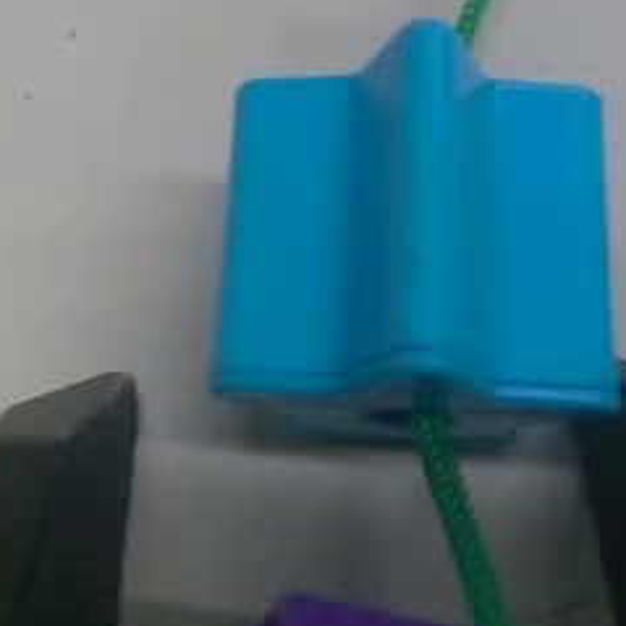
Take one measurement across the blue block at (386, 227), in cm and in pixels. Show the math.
Actual size ~ 3.2 cm
Opposite edges: (229, 227), (606, 227)
Apparent size = 606 - 229 = 377 px
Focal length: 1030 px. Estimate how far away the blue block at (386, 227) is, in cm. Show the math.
Depth = focal length * actual size / apparent size = 1030 * 3.2 / 377 = 8.7 cm
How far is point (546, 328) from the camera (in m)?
0.082
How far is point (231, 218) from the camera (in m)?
0.092
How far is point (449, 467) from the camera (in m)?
0.089
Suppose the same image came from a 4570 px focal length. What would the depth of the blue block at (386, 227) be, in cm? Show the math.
Depth = focal length * actual size / apparent size = 4570 * 3.2 / 377 = 38.8 cm
